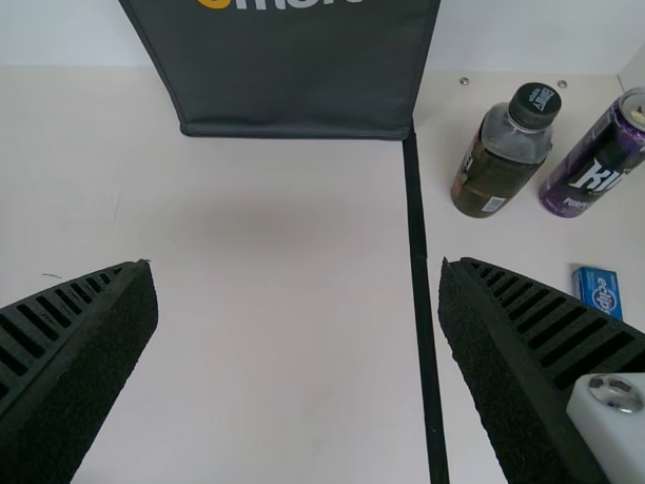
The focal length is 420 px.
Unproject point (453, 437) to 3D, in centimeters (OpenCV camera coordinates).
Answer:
(12.6, 18.8, 39.3)

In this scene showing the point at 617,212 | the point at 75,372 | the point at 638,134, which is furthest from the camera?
the point at 617,212

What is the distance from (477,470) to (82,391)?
15.89 inches

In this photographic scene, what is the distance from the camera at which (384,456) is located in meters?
0.387

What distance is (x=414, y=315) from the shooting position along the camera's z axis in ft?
1.457

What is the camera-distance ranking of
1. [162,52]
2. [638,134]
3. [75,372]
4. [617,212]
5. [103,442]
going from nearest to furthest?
[75,372], [638,134], [103,442], [162,52], [617,212]

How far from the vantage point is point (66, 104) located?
0.569 metres

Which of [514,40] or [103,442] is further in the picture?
[514,40]

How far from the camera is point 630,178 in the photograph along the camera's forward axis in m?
0.518

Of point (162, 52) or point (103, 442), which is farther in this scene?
point (162, 52)

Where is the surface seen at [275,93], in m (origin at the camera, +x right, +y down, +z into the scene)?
(-0.054, -0.172, 0.481)

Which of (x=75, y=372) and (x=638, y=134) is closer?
(x=75, y=372)

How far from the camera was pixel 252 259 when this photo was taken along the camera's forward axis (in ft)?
1.549

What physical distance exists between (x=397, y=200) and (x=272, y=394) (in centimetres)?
26.3

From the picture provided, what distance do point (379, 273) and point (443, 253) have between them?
7.8 cm

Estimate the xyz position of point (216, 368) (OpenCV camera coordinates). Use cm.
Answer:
(-10.8, 12.9, 42.2)

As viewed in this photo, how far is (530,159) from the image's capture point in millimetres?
382

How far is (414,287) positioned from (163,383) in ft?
0.920

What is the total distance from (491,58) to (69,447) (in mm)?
645

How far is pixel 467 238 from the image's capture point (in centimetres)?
48.2

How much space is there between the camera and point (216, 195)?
50.7cm

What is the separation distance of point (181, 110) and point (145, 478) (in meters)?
0.401

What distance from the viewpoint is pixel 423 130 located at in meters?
0.549
